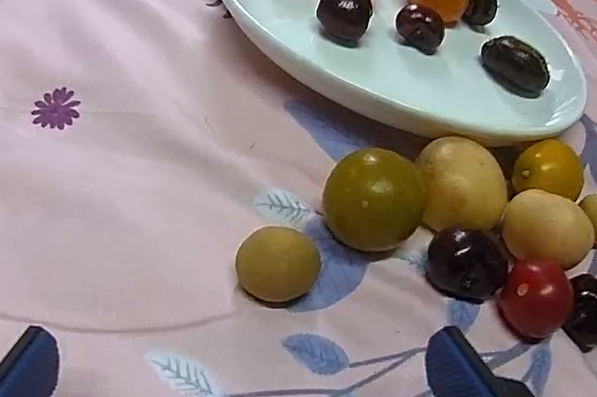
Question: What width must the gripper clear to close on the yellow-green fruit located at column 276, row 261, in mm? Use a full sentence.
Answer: For the yellow-green fruit located at column 276, row 261, the width is 28 millimeters.

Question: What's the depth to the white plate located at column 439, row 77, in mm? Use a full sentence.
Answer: The white plate located at column 439, row 77 appears at a camera distance of 264 millimeters.

